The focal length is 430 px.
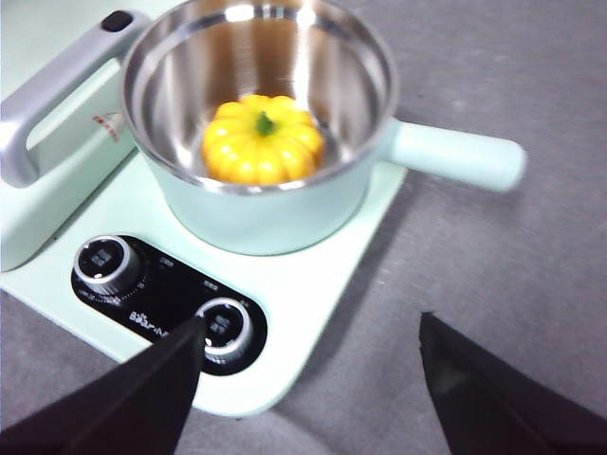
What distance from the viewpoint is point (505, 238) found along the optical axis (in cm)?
36.6

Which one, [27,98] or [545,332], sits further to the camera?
[545,332]

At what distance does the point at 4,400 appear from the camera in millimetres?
288

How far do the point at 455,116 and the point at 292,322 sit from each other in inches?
11.17

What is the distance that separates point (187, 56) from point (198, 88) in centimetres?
2.2

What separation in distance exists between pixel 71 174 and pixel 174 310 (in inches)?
4.39

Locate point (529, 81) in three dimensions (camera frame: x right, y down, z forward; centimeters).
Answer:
(23.2, -15.5, 45.7)

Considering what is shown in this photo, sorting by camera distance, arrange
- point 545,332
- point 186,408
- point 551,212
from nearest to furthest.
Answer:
point 186,408
point 545,332
point 551,212

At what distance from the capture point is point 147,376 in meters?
0.09

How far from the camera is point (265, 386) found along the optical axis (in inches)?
9.80

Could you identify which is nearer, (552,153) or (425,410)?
(425,410)

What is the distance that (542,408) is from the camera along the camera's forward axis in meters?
0.07

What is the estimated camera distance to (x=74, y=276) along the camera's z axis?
0.27m

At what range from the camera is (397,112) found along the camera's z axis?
43.0 cm

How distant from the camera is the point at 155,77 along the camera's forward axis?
26.0cm

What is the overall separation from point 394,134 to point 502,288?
0.17m

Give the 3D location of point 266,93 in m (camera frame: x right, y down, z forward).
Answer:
(-0.032, -0.095, 0.307)
